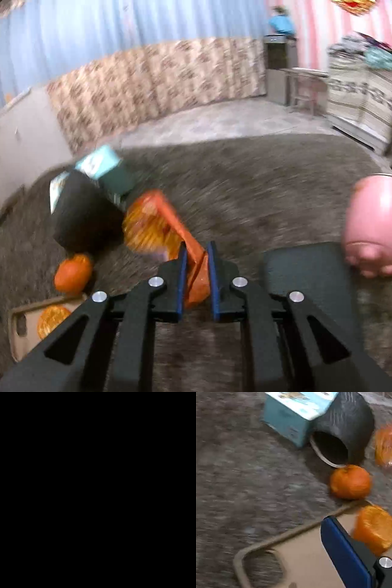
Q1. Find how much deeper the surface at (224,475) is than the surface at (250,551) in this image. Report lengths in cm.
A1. about 4.8 cm

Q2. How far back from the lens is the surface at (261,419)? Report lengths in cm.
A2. about 27.7 cm

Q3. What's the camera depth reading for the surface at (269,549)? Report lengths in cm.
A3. about 16.1 cm

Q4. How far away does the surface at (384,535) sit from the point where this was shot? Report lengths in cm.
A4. about 16.0 cm

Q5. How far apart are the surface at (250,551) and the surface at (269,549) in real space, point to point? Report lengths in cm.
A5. about 1.5 cm

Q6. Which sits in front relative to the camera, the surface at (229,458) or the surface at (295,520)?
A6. the surface at (295,520)

